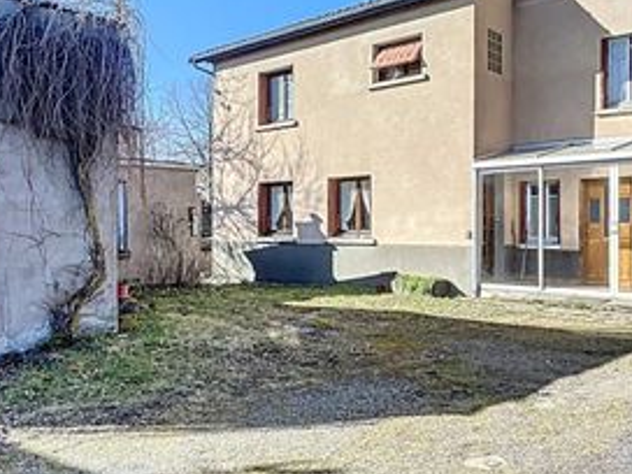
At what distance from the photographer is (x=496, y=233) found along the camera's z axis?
15686mm

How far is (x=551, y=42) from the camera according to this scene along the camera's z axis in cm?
1546

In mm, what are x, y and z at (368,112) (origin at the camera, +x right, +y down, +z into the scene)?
(1232, -2965, 16590)

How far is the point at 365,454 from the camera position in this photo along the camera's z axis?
4633 millimetres

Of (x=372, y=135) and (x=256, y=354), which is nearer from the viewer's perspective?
(x=256, y=354)

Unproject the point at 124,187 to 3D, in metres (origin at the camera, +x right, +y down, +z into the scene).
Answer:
(-3.95, -1.05, 14.47)

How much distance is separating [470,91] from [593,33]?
9.64 feet

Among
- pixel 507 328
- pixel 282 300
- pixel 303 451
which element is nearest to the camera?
pixel 303 451

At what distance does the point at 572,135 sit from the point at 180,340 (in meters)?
10.2

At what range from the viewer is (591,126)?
14.9 metres

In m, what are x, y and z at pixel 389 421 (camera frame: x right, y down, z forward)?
(0.55, 1.37, 5.42)

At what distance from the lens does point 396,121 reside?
633 inches

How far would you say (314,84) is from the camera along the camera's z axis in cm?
1771

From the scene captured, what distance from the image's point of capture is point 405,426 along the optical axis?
5285 mm

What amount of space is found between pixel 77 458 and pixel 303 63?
1468 cm

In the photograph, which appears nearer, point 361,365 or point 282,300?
point 361,365

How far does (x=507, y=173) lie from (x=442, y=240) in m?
2.09

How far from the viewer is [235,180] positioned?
19692mm

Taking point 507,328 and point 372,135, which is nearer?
point 507,328

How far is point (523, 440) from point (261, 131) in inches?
595

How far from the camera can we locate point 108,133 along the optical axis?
8.17 metres

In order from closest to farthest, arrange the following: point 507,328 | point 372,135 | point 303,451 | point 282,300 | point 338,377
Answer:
point 303,451
point 338,377
point 507,328
point 282,300
point 372,135

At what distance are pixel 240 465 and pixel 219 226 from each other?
51.7ft
